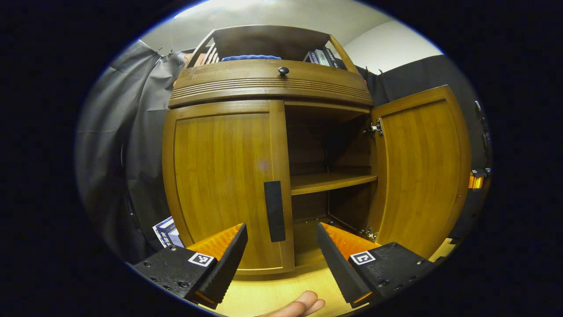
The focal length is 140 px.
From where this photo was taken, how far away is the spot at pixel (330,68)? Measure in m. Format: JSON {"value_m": 0.294}
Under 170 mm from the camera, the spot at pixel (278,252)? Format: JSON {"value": false}
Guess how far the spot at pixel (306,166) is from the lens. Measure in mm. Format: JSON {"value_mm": 614}
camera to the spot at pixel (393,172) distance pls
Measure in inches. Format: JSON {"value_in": 10.7}
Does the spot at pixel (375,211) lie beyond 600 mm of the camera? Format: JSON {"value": false}
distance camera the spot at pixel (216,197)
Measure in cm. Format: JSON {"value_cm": 23.5}
